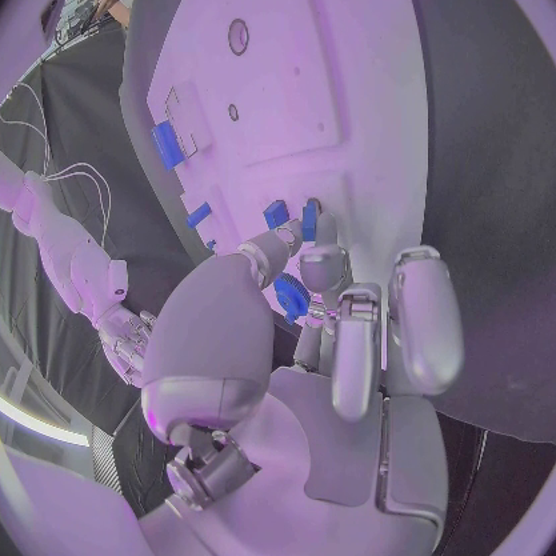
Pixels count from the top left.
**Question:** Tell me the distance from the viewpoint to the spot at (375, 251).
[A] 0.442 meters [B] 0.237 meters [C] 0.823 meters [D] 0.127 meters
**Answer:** [D] 0.127 meters

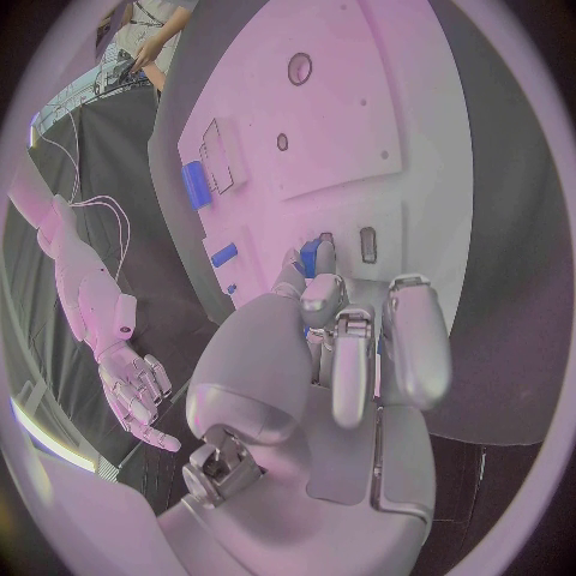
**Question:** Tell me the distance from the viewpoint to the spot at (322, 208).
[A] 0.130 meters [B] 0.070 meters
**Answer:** [A] 0.130 meters

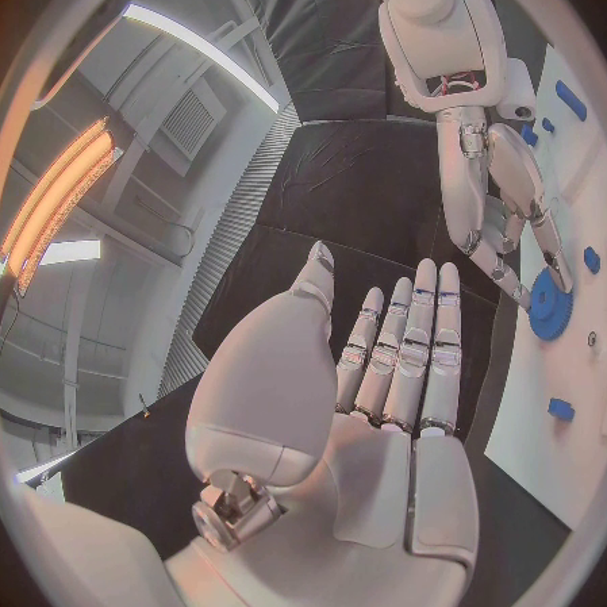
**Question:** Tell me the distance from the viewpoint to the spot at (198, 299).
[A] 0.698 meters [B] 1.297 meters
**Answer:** [B] 1.297 meters

